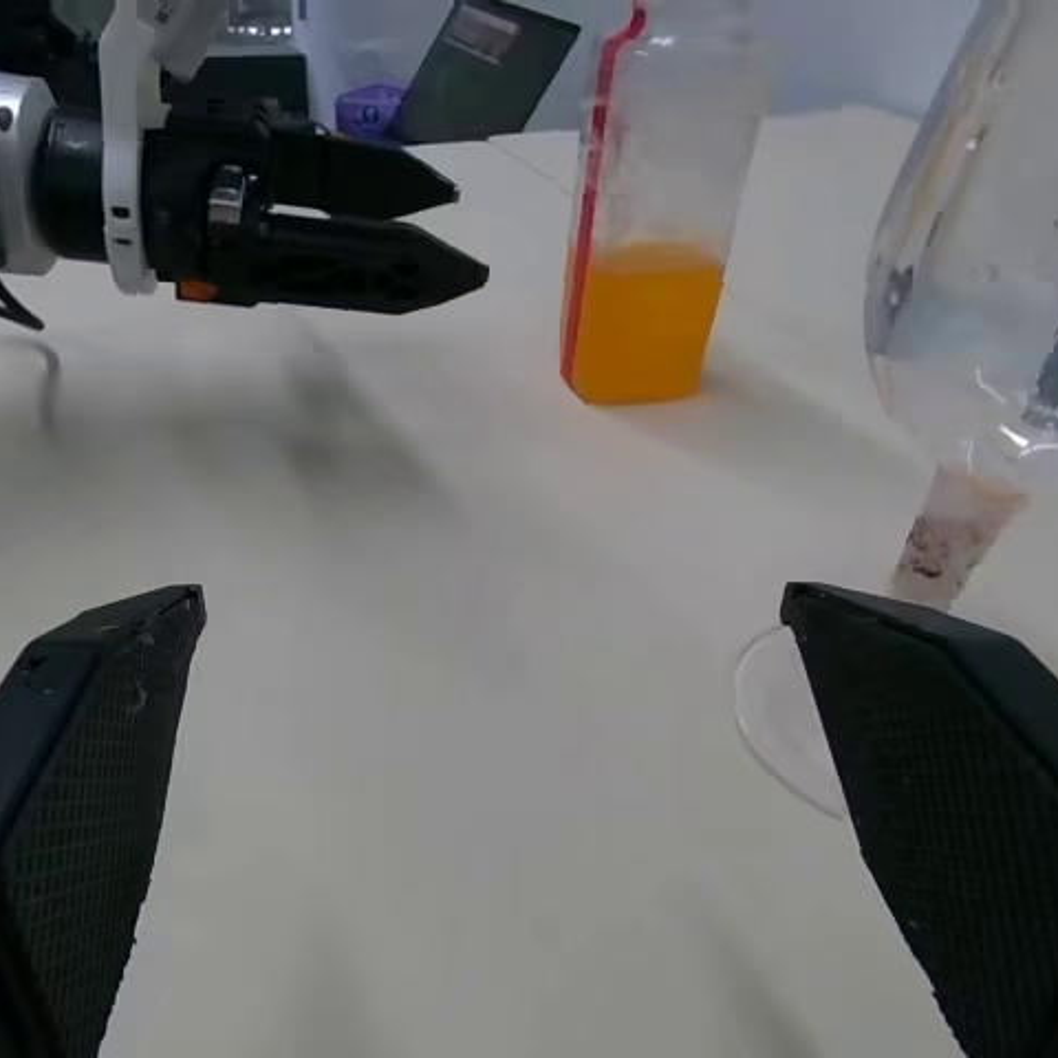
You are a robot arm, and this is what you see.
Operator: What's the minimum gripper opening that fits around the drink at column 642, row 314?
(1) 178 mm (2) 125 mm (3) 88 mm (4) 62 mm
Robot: 4
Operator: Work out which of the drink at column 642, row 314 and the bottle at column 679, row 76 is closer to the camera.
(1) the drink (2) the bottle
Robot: 2
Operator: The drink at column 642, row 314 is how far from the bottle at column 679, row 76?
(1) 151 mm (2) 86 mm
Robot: 2
